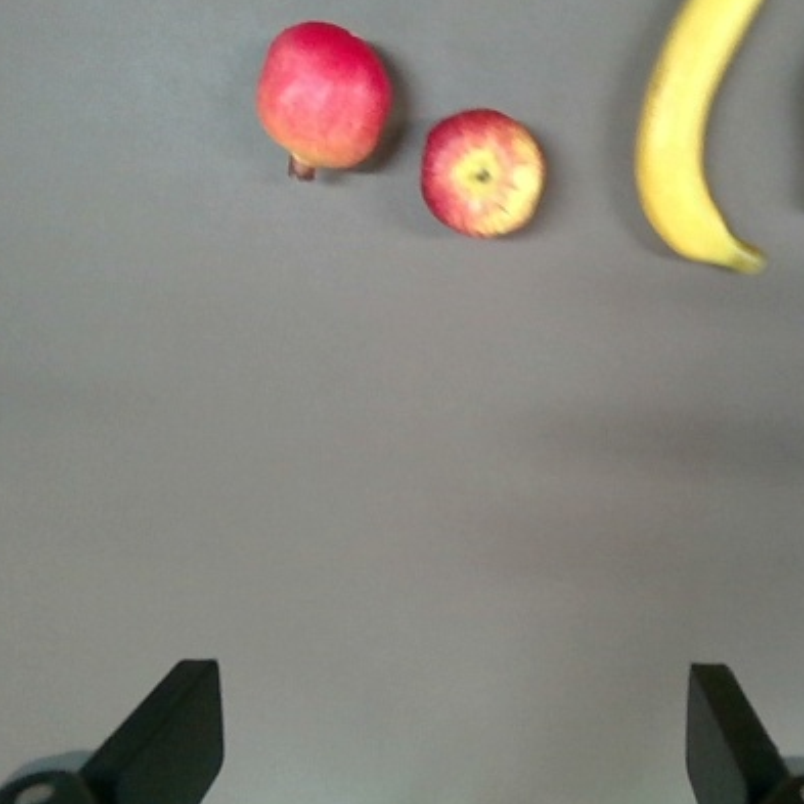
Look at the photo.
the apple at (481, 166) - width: 7.0 centimetres
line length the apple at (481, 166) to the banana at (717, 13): 15.6 centimetres
